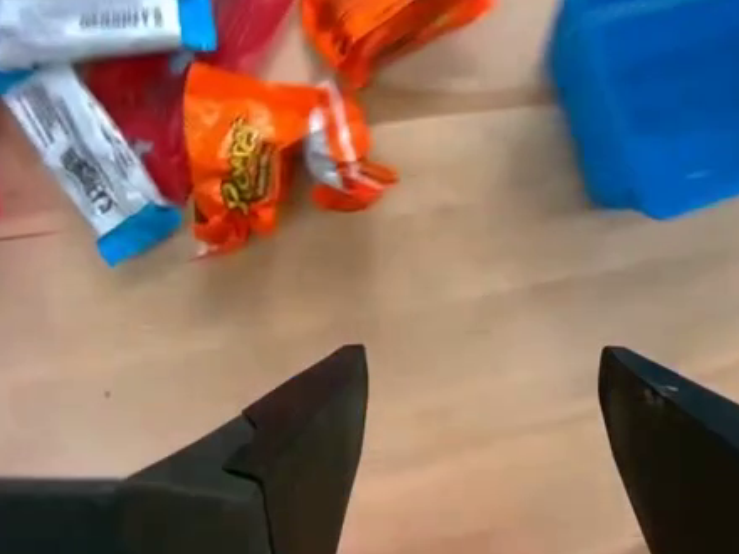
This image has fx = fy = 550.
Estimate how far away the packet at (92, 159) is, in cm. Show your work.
Actual size ~ 8.1 cm
Edge pixels: (36, 72), (150, 248)
Apparent size = sqrt((150 - 36)**2 + (248 - 72)**2) = 210 px
Depth = focal length * actual size / apparent size = 550 * 8.1 / 210 = 21.2 cm
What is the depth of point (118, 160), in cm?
21.1
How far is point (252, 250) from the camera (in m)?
0.236
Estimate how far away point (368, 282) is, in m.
0.246
